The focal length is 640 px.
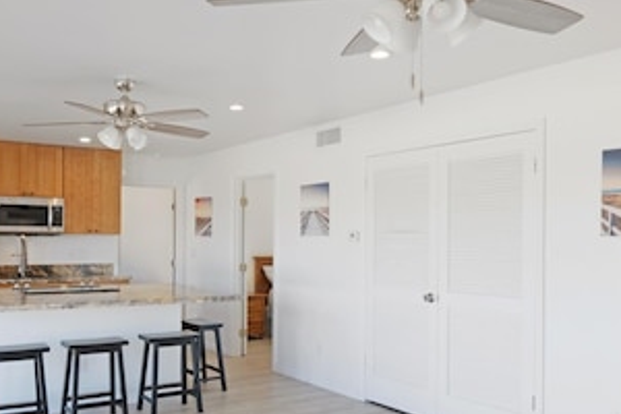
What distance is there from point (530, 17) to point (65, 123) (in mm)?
4422

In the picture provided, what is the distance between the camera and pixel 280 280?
6.80 metres

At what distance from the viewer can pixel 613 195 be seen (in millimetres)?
3901

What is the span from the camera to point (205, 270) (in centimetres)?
814

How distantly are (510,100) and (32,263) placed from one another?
17.9 ft

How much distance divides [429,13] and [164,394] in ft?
13.3

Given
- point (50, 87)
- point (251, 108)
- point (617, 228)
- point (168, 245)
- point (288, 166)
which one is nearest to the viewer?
point (617, 228)

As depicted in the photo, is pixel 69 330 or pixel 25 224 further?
pixel 25 224

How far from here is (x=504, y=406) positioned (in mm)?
4433

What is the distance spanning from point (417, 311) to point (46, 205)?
432cm

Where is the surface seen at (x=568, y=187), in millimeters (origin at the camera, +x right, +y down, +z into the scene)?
(1549, -99, 4139)

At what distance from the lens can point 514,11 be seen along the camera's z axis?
2389 millimetres

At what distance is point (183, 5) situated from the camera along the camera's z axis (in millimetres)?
3093

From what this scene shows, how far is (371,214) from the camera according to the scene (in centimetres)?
562

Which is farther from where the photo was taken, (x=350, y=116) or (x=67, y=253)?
(x=67, y=253)

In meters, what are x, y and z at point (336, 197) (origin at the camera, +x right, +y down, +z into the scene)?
(0.22, -0.07, 6.04)

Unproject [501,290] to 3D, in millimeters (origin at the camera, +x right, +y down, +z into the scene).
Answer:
(1288, 588, 4512)

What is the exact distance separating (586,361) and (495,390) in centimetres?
73

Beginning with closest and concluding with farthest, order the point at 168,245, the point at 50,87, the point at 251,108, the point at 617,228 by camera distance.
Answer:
1. the point at 617,228
2. the point at 50,87
3. the point at 251,108
4. the point at 168,245

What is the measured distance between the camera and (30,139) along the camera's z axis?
683cm

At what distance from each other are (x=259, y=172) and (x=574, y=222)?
12.3ft

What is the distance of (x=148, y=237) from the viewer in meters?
8.68

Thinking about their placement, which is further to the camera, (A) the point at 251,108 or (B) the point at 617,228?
(A) the point at 251,108
